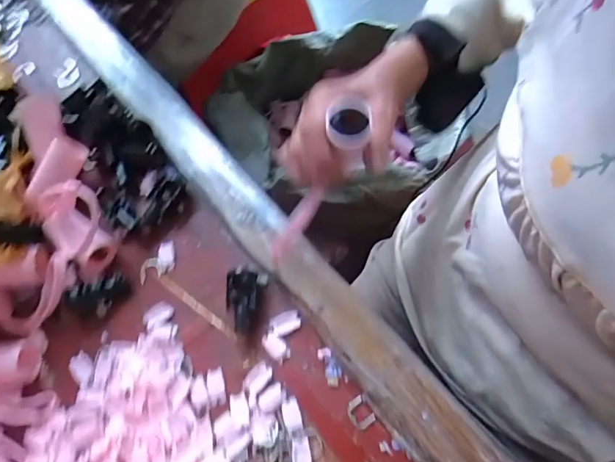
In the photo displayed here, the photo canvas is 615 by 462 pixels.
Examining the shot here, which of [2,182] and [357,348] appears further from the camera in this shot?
[2,182]

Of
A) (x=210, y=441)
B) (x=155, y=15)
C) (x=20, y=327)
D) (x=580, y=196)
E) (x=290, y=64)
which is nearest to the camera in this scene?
(x=580, y=196)

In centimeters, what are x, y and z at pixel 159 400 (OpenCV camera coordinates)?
(-11.8, 13.5, 34.5)

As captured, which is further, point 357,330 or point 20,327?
point 20,327

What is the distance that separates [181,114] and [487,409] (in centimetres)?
39.5

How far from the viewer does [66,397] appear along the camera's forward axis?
360 millimetres

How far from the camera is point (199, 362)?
1.208 feet

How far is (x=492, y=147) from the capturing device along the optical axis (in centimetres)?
36.8

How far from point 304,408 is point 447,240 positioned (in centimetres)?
18.6

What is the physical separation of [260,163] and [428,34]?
368 millimetres

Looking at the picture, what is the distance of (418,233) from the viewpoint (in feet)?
1.418

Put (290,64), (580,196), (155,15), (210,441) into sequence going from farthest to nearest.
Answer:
1. (290,64)
2. (155,15)
3. (210,441)
4. (580,196)

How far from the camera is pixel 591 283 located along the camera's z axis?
8.95 inches

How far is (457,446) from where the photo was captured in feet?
1.008

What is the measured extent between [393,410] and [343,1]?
135.0 cm

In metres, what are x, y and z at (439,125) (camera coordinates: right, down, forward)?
(0.118, -0.094, 0.385)

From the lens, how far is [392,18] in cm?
138.7

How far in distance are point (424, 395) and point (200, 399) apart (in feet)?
0.577

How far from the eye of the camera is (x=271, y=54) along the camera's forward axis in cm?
73.9

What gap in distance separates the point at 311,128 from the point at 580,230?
17.1cm

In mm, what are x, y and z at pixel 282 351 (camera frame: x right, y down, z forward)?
(-21, 99, 356)

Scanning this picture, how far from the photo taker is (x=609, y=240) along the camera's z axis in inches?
8.41

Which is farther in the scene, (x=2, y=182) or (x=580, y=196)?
(x=2, y=182)
